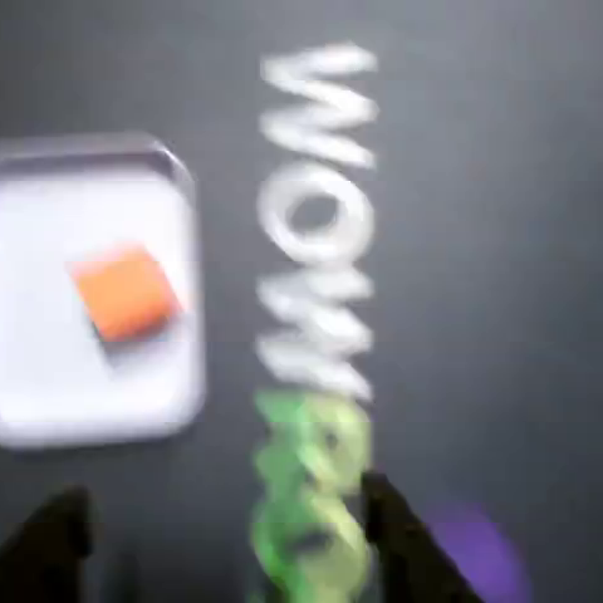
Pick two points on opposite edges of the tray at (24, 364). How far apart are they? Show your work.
Real span ≈ 15.6 cm
Edge pixels: (71, 136), (88, 445)
Span in pixels = √((88 - 71)² + (445 - 136)²) = 309 px
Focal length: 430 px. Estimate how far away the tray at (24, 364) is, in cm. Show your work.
Depth = focal length × real span / span in pixels = 430 × 15.6 / 309 = 21.7 cm
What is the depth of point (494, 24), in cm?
24.3
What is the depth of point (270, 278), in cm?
22.7
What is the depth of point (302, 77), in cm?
23.5
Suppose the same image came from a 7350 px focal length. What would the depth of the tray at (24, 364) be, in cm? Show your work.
Depth = focal length × real span / span in pixels = 7350 × 15.6 / 309 = 371.1 cm
